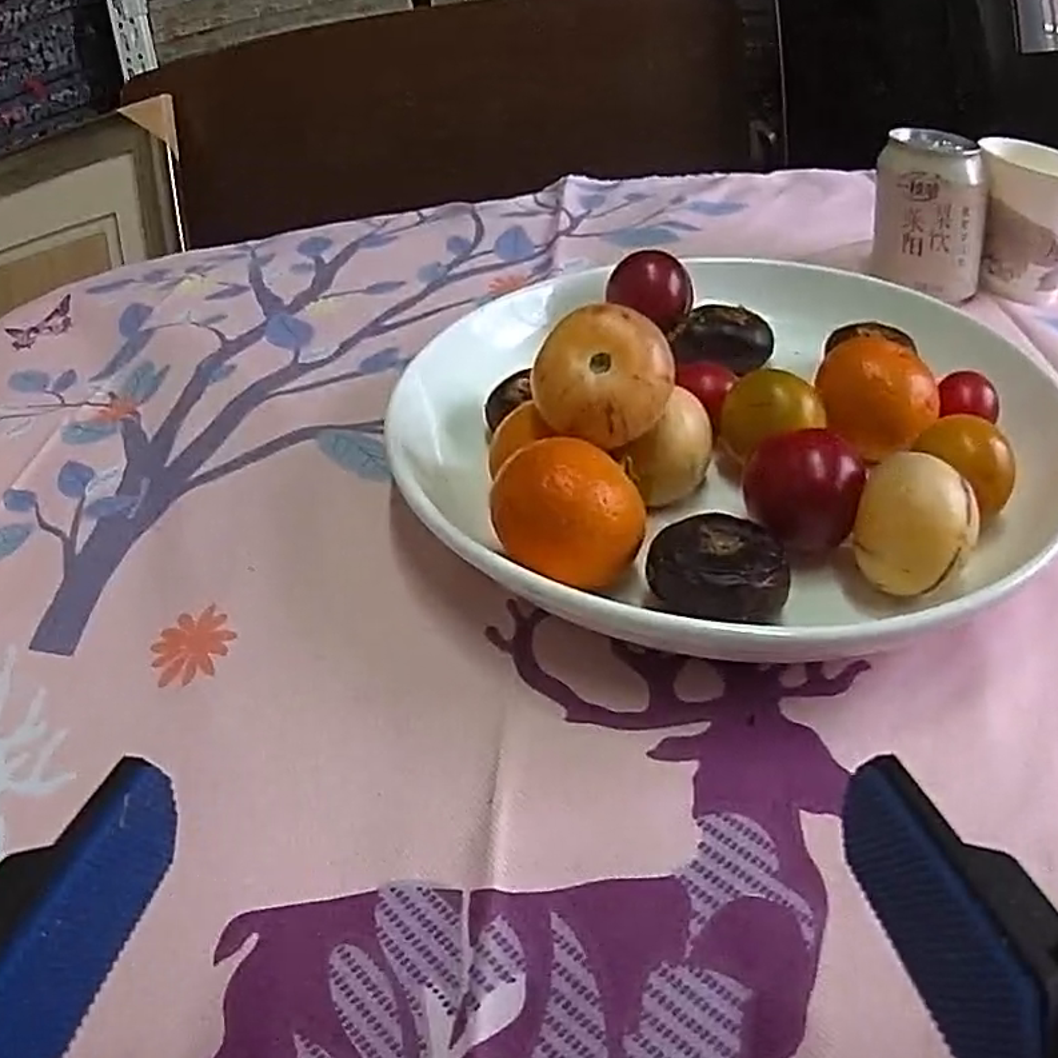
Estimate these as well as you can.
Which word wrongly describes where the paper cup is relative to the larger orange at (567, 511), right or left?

Left

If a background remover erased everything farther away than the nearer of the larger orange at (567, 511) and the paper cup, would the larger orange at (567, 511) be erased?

No

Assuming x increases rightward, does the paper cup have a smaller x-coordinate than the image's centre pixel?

No

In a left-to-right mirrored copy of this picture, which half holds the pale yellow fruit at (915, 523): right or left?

Left

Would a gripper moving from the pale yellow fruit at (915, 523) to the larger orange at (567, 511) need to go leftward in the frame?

Yes

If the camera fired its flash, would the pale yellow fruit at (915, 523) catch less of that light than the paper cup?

No

